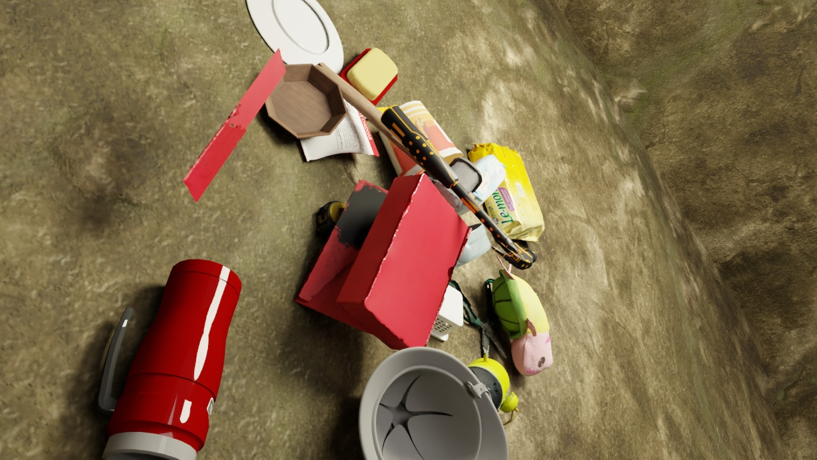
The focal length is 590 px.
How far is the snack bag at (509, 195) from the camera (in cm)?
132.3
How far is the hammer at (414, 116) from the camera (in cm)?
93.4
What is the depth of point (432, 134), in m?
0.992
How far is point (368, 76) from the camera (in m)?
1.052
